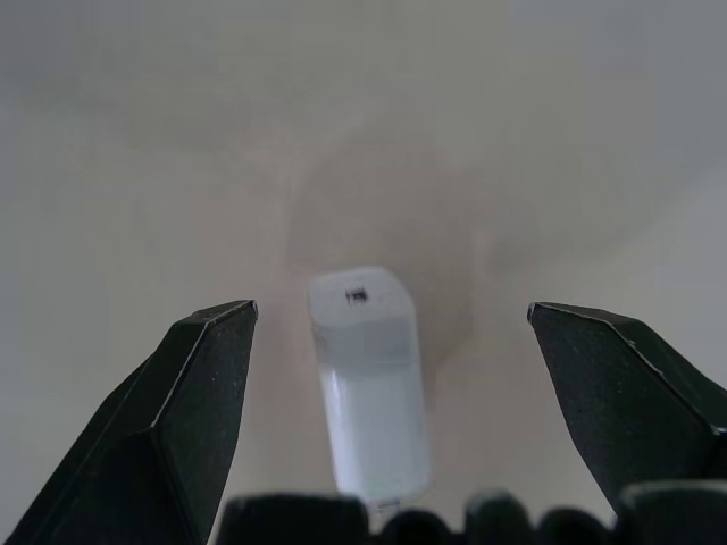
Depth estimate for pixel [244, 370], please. 9.5 centimetres
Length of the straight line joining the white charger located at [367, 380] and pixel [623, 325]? 5.7 centimetres
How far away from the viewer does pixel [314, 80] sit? 11.5 centimetres
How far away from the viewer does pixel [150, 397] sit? 6.2 centimetres
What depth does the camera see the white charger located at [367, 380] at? 10.8 centimetres
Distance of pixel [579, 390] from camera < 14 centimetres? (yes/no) yes
